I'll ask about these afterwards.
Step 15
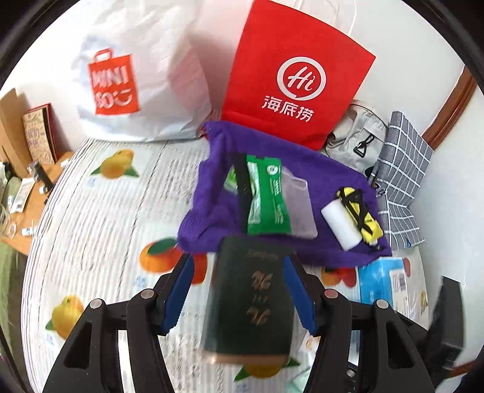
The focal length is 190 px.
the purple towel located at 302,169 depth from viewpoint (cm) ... 34
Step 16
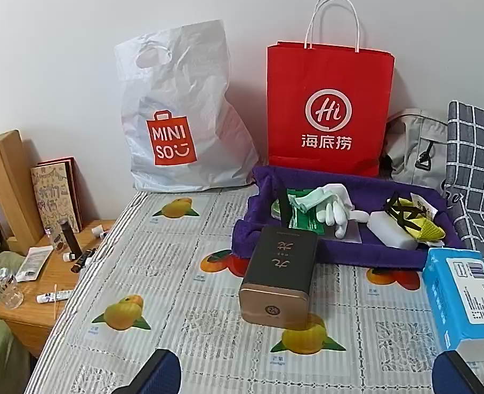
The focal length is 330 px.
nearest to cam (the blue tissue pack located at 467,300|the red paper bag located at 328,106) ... blue tissue pack
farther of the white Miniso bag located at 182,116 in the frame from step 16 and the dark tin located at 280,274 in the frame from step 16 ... white Miniso bag
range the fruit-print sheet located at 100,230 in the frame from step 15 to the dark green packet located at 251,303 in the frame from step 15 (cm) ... 20
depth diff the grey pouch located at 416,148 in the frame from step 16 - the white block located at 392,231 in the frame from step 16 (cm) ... 14
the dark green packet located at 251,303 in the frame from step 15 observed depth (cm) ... 14
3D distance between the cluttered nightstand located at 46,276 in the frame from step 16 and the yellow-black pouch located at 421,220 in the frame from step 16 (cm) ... 86
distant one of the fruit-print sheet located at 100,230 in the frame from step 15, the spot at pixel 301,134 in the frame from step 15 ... spot at pixel 301,134 in the frame from step 15
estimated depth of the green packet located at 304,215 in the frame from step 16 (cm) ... 51
